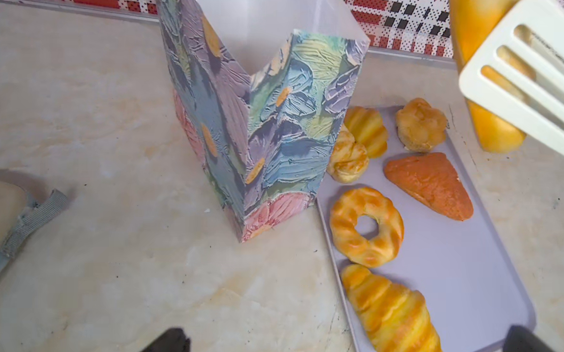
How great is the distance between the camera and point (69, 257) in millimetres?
405

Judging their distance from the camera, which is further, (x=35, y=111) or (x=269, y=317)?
(x=35, y=111)

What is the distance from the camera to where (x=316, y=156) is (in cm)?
34.5

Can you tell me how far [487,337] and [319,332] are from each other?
223mm

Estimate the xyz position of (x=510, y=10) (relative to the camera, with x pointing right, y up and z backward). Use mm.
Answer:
(102, 69, -125)

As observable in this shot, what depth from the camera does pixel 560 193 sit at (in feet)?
1.674

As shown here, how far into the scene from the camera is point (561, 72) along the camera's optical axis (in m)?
0.127

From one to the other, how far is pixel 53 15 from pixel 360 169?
523mm

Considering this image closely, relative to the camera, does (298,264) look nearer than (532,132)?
No

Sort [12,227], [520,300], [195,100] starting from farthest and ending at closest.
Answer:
[520,300]
[12,227]
[195,100]

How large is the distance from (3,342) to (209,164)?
238 mm

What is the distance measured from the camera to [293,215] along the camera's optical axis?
0.450 meters

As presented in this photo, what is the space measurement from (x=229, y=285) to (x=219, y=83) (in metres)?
0.238

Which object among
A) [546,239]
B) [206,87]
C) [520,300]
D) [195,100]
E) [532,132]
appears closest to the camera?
[532,132]

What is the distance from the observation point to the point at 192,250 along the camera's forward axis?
16.45 inches

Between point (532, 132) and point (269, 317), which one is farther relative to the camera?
point (269, 317)

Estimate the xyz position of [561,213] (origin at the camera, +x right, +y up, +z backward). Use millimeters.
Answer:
(494, -64, -491)

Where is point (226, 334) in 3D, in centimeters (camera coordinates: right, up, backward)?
(-5.5, -16.0, -37.8)

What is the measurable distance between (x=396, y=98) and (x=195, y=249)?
1.355ft

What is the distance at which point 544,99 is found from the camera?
0.133 meters

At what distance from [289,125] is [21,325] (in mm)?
320

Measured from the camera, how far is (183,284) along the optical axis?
1.311 feet

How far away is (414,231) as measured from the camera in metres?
0.450
